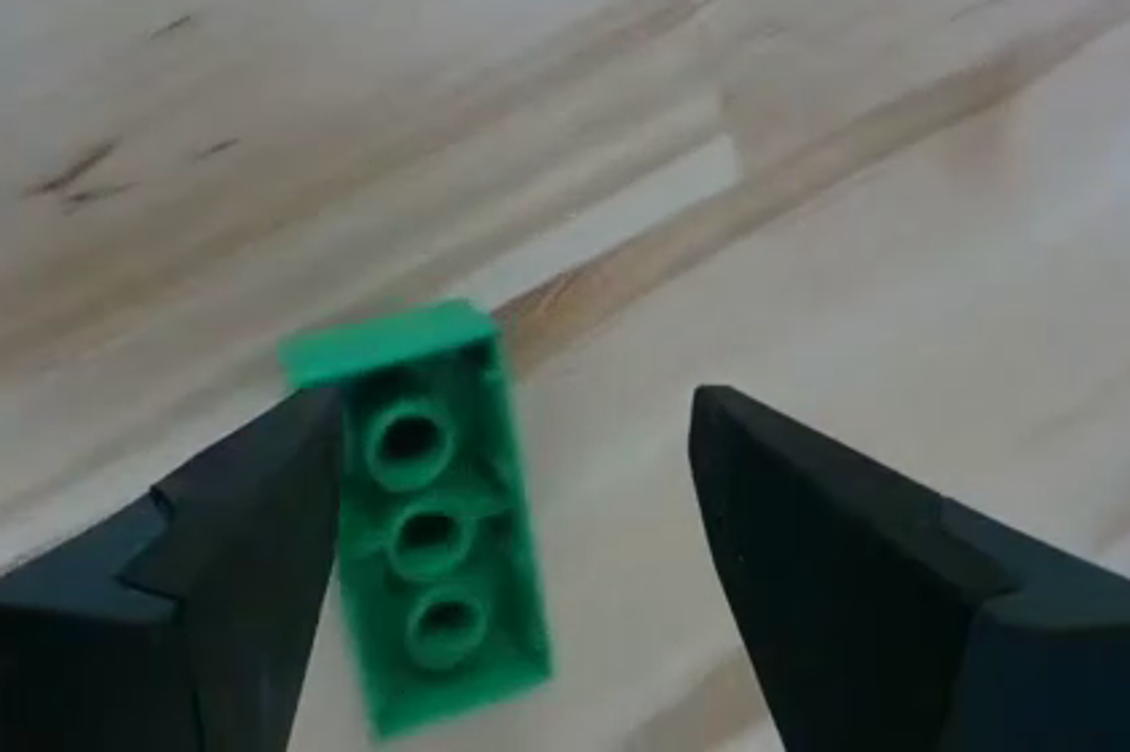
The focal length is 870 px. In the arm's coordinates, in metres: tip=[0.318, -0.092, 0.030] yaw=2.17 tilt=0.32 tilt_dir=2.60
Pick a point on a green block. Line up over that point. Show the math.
Green block: at (437, 560)
Where the gripper would land: (479, 375)
Offset right in the image ≈ -0.006 m
Offset up in the image ≈ -0.030 m
Image right, in the arm's axes = (cos(yaw), sin(yaw)) = (cos(2.17), sin(2.17)) = (-0.564, 0.826)
Image up, in the arm's axes = (-sin(yaw), cos(yaw)) = (-0.826, -0.564)
Move = offset right × image right + offset up × image up = -0.006 × (-0.564, 0.826) + (-0.030) × (-0.826, -0.564) = (0.028, 0.012) m
Target = tip + move = (0.318, -0.092) + (0.028, 0.012) = (0.346, -0.080) m
Length of the move = √(0.028² + 0.012²) = 0.030 m
Lined up already (within 0.02 m)? 0.030 ≥ 0.02, so no
